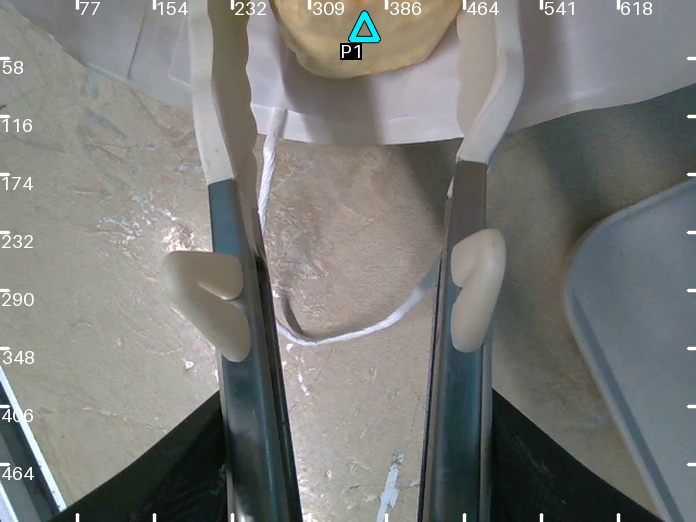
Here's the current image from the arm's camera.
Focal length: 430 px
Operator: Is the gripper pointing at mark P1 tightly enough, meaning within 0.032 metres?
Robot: No.
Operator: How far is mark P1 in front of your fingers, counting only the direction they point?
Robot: 0.062 metres from the fingertips.
